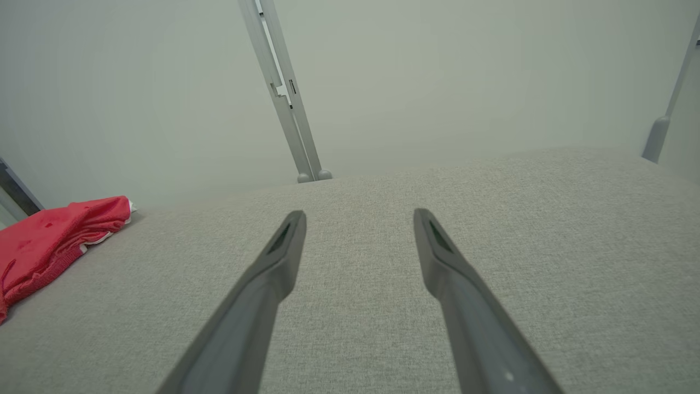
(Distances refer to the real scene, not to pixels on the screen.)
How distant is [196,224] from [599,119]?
973 millimetres

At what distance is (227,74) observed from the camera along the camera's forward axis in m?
0.69

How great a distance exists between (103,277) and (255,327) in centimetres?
42.2

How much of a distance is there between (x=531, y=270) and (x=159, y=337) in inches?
13.47

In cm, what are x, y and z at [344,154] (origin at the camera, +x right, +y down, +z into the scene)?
(-1.0, -12.1, 78.7)

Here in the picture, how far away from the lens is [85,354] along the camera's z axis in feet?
0.82

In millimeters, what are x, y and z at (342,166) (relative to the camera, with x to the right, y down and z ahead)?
(-17, -89, 810)

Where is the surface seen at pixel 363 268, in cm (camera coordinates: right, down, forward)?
(1.5, 7.1, 26.5)

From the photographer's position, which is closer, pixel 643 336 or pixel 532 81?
pixel 643 336

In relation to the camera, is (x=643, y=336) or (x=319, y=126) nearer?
(x=643, y=336)

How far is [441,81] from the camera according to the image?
668 mm

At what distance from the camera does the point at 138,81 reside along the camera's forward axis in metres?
0.71

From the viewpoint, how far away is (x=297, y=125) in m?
0.75

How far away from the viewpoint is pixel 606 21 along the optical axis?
57.7 centimetres

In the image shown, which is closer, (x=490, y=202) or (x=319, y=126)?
(x=490, y=202)

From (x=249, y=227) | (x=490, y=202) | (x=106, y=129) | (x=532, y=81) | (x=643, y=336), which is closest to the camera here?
(x=643, y=336)

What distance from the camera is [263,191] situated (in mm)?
476

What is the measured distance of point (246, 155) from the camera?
810 mm

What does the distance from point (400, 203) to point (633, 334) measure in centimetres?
23.4

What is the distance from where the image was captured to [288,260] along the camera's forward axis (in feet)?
0.28

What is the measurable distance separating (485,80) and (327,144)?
43.7 centimetres

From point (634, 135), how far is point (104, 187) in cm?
164.2

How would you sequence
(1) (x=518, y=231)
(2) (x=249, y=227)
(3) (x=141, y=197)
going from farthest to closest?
1. (3) (x=141, y=197)
2. (2) (x=249, y=227)
3. (1) (x=518, y=231)
